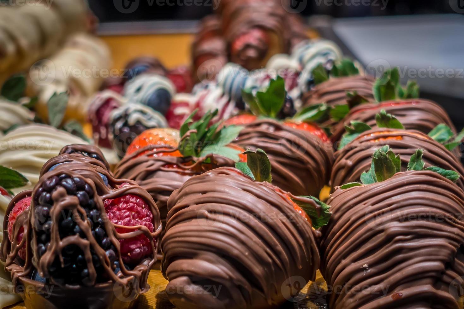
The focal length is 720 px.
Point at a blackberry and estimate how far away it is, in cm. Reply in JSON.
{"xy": [70, 228], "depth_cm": 17.3}
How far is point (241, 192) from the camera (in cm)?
18.4
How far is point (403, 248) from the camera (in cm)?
17.7
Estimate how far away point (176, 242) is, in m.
0.182
